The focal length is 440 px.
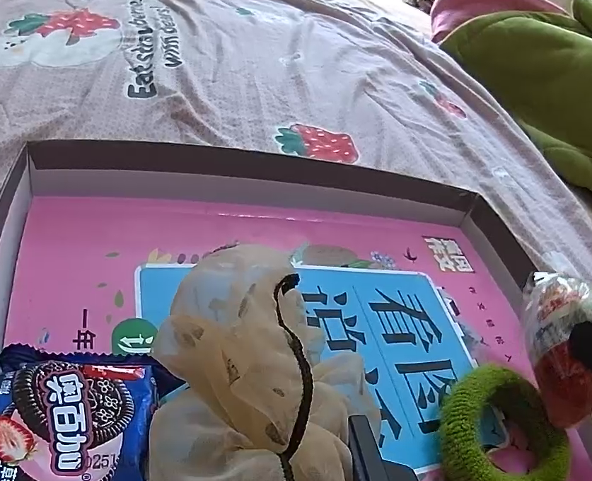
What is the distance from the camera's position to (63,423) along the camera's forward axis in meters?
0.102

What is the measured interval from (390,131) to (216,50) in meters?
0.191

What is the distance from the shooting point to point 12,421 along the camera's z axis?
0.314ft

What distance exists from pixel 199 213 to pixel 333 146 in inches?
6.26

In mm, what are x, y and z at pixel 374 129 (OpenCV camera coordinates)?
(73, -106, 398)

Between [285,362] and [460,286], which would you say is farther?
[460,286]

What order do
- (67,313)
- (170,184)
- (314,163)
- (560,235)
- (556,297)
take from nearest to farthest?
(67,313) → (556,297) → (170,184) → (314,163) → (560,235)

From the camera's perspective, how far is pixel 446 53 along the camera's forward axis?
0.707 meters

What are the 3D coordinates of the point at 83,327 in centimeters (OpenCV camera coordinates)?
(-8.7, 3.3, 16.0)

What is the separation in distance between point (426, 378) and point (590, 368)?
0.081 metres

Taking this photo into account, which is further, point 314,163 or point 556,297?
point 314,163

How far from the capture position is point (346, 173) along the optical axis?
271 mm

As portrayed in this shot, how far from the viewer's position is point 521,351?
0.237 m

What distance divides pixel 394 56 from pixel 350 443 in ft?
1.904

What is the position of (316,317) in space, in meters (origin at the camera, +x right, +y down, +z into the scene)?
(0.010, 0.036, 0.204)

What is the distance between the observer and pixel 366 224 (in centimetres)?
27.5

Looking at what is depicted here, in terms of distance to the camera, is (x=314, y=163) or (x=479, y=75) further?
(x=479, y=75)

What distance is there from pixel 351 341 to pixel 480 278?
128 millimetres

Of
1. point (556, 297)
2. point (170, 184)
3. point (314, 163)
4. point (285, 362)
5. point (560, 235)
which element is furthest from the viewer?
point (560, 235)

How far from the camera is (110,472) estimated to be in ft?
0.303

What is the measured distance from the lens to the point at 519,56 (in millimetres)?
630

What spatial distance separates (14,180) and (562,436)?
295mm

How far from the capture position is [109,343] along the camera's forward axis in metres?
0.159
